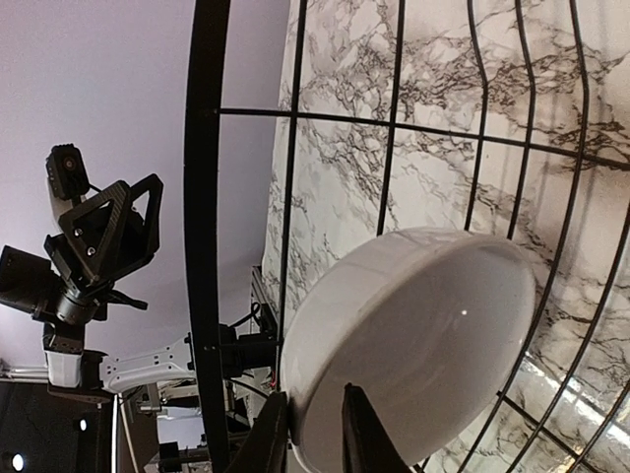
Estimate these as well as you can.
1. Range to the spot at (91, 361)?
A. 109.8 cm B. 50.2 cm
B. 50.2 cm
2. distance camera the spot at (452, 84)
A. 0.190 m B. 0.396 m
A. 0.190 m
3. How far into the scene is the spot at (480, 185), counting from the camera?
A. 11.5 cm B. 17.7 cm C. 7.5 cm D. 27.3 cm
B. 17.7 cm
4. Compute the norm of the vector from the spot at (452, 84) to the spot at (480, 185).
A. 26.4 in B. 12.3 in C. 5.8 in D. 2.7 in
D. 2.7 in
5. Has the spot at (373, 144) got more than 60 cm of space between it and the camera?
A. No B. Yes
A. No
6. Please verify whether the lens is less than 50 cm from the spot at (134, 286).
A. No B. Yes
A. No
